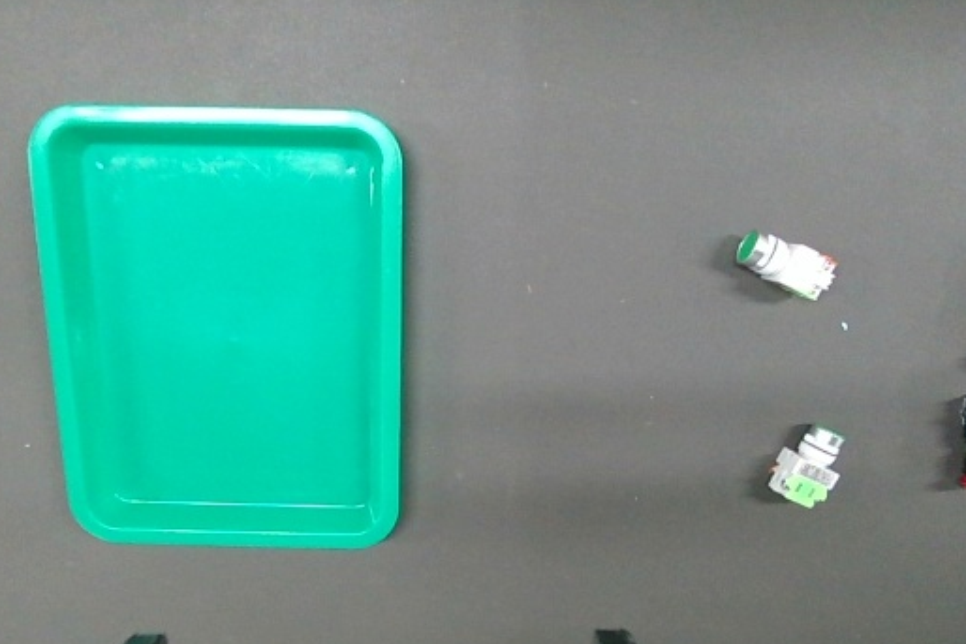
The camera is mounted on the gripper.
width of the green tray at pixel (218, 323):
26.4 cm
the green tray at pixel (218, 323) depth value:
56.7 cm
